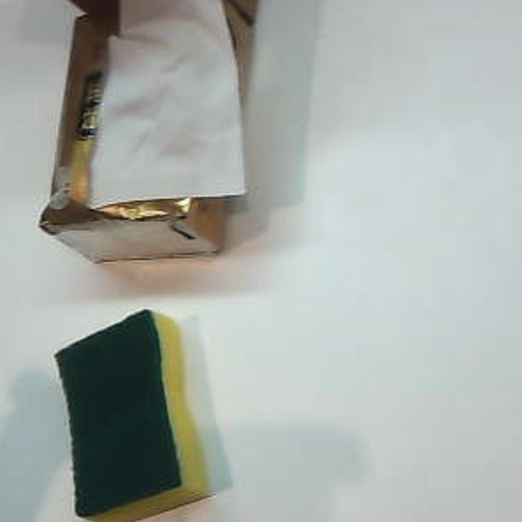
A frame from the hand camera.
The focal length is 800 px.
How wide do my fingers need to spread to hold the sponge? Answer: Approximately 7 cm
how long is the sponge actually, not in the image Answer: Approximately 11 cm
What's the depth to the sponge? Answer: Approximately 43 cm
